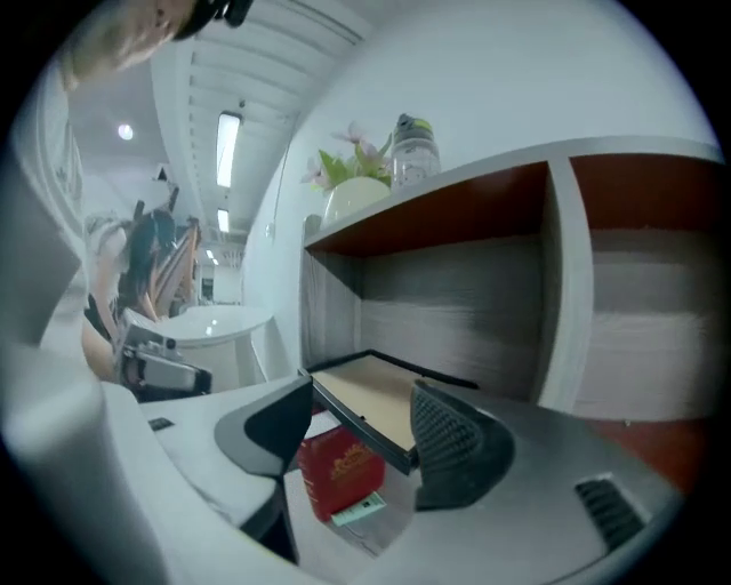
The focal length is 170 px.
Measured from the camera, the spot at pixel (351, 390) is 8.1 inches away.
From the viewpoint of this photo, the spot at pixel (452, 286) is 8.6 inches away.
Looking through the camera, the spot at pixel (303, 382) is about 3.2 inches away.
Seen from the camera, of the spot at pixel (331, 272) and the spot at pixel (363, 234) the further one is the spot at pixel (331, 272).
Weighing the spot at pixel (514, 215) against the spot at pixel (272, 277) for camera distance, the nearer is the spot at pixel (514, 215).
